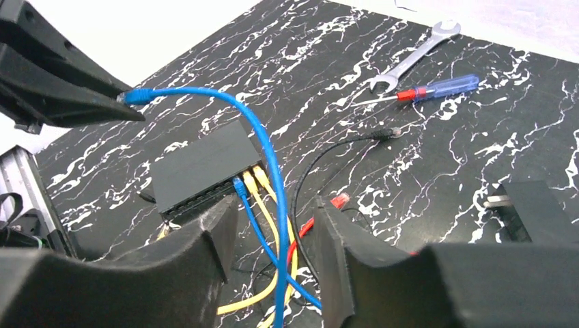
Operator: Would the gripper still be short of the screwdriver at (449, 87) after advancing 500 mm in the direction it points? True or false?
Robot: False.
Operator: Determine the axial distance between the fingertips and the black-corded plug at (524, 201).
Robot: 8.1 cm.
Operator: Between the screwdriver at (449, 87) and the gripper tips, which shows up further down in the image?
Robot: The gripper tips.
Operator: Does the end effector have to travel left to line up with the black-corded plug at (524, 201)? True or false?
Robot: False.
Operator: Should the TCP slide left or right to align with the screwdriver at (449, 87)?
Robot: Right.
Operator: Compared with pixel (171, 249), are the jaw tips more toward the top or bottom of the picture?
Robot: Top.
